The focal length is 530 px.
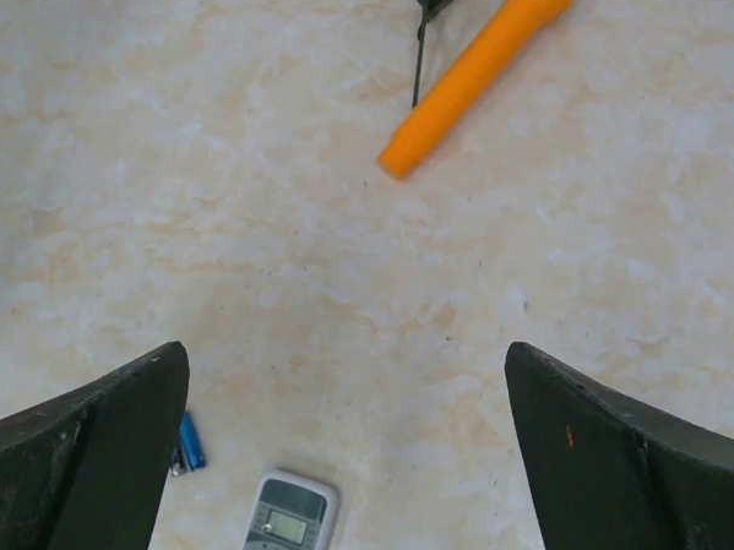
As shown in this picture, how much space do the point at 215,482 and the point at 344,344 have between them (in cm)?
13.2

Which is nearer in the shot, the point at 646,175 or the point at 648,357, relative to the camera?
the point at 648,357

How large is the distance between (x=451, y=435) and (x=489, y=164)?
0.21 meters

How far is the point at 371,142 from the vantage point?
0.44m

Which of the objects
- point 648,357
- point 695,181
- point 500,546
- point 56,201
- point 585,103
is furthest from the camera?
point 56,201

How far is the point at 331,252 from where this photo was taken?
412mm

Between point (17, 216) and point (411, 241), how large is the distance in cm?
34.7

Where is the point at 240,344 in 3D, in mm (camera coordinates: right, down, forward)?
(-95, 53, 398)

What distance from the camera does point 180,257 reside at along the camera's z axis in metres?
0.43

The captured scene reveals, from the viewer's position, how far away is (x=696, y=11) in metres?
0.44

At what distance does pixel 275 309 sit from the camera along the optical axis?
0.40 m

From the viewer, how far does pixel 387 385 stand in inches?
14.76

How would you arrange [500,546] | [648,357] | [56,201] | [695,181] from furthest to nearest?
[56,201], [695,181], [648,357], [500,546]

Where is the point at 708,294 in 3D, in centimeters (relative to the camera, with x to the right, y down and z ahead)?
(23.8, 1.4, 36.8)

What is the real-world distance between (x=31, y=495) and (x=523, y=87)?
446 mm

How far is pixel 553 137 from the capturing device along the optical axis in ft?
1.38

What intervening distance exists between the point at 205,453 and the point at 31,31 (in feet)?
1.53

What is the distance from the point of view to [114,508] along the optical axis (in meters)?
0.10

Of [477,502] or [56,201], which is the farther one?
[56,201]

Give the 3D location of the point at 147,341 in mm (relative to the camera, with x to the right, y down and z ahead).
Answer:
(-170, 51, 407)

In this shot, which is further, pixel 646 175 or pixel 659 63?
pixel 659 63

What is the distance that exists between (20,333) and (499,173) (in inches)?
15.99

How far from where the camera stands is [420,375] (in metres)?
0.37
